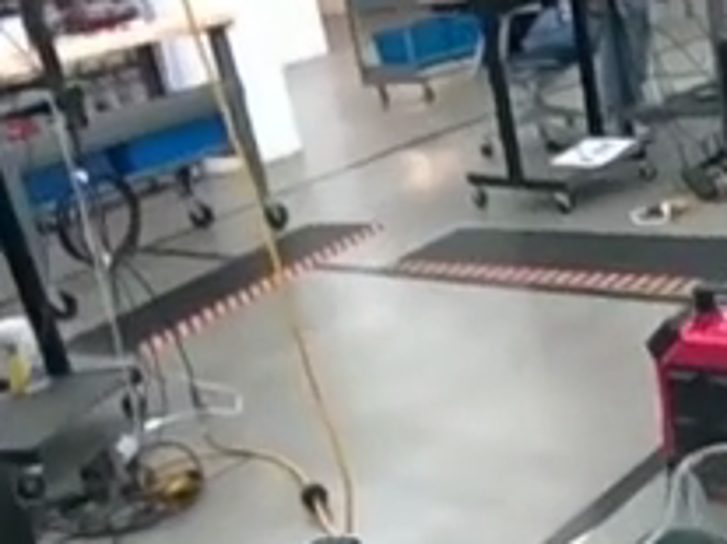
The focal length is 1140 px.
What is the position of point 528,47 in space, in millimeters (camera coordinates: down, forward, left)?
(-971, 5009, -727)

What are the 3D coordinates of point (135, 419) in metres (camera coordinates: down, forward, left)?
(0.438, 3.452, 0.656)

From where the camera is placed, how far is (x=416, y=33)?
602.8cm

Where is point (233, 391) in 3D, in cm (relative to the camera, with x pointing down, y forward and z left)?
(37.1, 358.1, 38.7)

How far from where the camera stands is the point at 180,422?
3410mm

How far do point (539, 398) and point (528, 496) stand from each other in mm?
532

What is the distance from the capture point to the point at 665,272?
11.933 ft

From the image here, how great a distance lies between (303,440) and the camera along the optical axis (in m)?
3.123

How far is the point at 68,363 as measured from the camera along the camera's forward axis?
366.9cm

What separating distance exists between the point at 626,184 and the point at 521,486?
2402 millimetres

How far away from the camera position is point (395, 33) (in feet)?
19.856

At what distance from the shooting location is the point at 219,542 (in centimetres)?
270.5

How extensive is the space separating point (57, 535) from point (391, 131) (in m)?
3.828

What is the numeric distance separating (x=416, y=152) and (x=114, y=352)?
260.7 cm

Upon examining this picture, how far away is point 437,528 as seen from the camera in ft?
8.174

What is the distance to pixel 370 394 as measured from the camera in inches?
130.13

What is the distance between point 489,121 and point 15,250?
309.9cm

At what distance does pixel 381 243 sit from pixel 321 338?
0.906 m

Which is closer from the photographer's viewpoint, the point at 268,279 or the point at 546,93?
the point at 268,279
